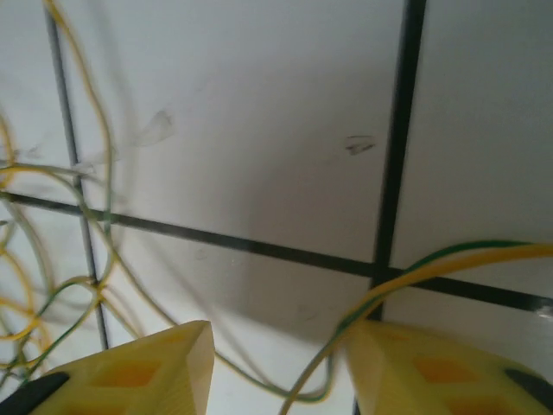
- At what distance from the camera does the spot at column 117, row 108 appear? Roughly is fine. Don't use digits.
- Ten centimetres
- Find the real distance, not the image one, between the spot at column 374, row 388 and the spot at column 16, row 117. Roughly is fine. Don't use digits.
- Fourteen centimetres
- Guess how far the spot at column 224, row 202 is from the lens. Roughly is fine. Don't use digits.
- Nine centimetres
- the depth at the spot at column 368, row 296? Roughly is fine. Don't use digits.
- Nine centimetres
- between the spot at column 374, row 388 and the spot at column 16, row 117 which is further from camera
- The spot at column 16, row 117
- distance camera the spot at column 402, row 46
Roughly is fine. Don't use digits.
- Seven centimetres
